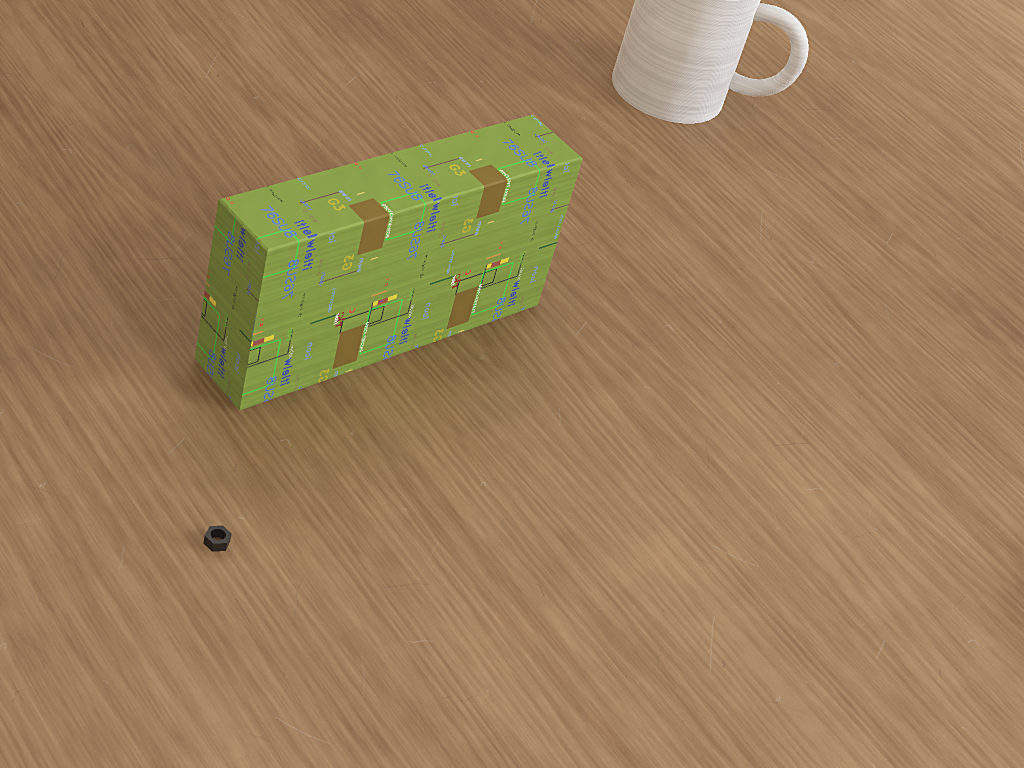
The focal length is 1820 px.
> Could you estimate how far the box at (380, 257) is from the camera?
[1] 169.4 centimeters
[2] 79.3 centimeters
2
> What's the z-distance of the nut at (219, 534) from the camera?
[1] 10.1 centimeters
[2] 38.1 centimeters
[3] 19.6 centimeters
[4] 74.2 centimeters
4
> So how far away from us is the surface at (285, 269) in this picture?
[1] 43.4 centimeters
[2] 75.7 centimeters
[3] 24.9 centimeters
2
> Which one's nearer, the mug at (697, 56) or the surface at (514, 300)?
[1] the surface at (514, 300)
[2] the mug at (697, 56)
1
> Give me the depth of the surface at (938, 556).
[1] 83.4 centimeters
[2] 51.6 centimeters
1
